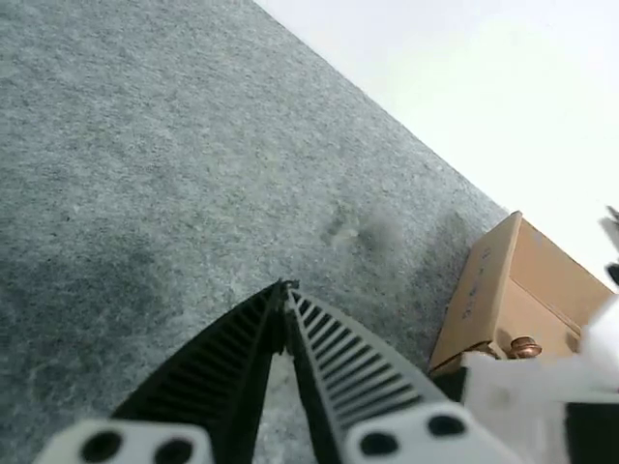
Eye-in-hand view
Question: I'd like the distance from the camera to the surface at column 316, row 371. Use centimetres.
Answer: Approximately 9.5 cm

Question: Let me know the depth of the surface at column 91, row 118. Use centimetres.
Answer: Approximately 26.3 cm

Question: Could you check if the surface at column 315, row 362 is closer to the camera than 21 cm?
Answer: Yes

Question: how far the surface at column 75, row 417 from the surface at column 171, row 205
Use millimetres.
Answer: Approximately 120 mm

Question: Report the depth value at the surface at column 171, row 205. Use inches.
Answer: Approximately 9.8 in

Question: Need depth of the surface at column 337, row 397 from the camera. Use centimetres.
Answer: Approximately 8.7 cm

